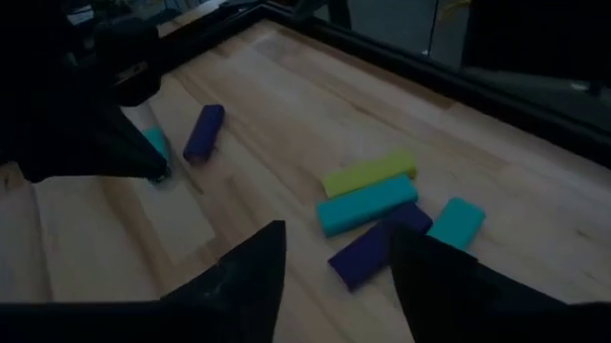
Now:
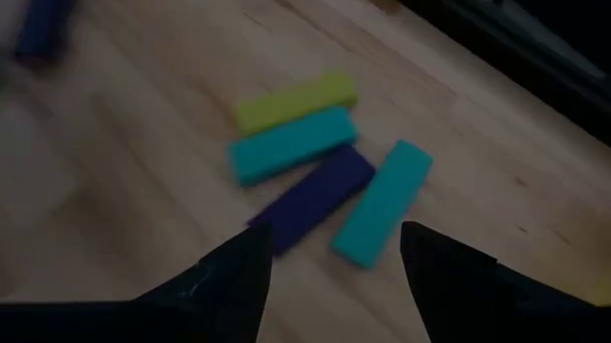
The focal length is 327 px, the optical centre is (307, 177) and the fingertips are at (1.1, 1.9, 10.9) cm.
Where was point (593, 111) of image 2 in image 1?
out of view
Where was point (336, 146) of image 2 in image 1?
[401, 203]
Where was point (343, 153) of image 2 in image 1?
[405, 207]
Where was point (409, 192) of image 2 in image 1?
[462, 238]
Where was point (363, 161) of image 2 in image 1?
[423, 214]
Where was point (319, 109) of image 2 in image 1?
[386, 177]
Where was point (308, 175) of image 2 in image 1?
[376, 225]
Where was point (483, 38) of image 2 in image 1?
[530, 119]
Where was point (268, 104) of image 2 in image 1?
[347, 175]
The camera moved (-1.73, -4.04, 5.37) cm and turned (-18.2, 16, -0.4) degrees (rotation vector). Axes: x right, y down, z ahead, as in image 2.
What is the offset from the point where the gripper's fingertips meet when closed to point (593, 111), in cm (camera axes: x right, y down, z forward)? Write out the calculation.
In image 1: out of view, so can't triangulate
Estimated depth ≈ 20.5 cm
Right of the camera ≈ 18.2 cm
Down from the camera ≈ -4.2 cm
From the fingertips = (right, down, depth) - fingertips = (18.2, -4.2, 20.5) - (1.1, 1.9, 10.9) = (17.1, -6.1, 9.6) cm
Between the fingers? no
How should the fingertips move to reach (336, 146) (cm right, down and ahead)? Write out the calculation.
In image 1: (401, 203)
Lens distortion: small
Corrected for the turn = (401, 203) rotated by (18.2, -16, 0.4) degrees = (308, 98)
Shift in y = 98 - 146 = -48 px
Pixels from centre = 98 - 177 = -79 px
Depth = (focal length × move down - pixels from centre × move ahead) / shift = (327 × (-4.04) - (-79) × 5.37) / (-48) = (-1321.08 - (-424.23)) / (-48) = -896.85 / (-48) = 18.7 cm
Right of the camera = (x - centre x) × depth / focal length = (336 - 307) × 18.7 / 327 = 1.7 cm
Down from the camera = (y - centre y) × depth / focal length = (146 - 177) × 18.7 / 327 = -1.8 cm
From the fingertips = (right, down, depth) - fingertips = (1.7, -1.8, 18.7) - (1.1, 1.9, 10.9) = (0.6, -3.7, 7.8) cm
Between the fingers? no
